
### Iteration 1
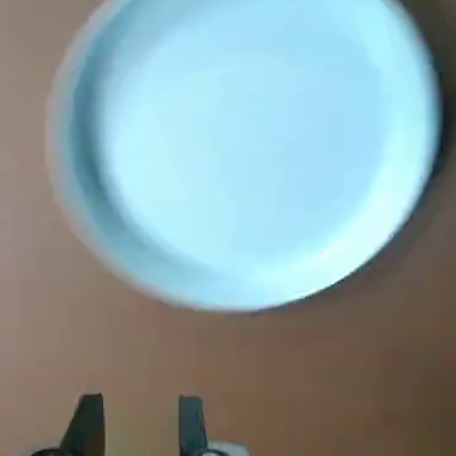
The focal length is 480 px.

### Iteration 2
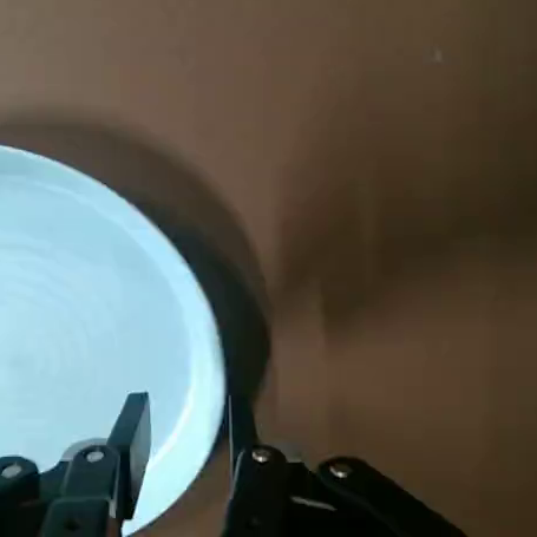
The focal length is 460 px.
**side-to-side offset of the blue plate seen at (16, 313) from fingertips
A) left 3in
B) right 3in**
A

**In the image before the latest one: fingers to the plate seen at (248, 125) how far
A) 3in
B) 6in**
B

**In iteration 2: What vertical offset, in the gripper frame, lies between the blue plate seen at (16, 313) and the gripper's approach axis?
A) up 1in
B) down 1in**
A

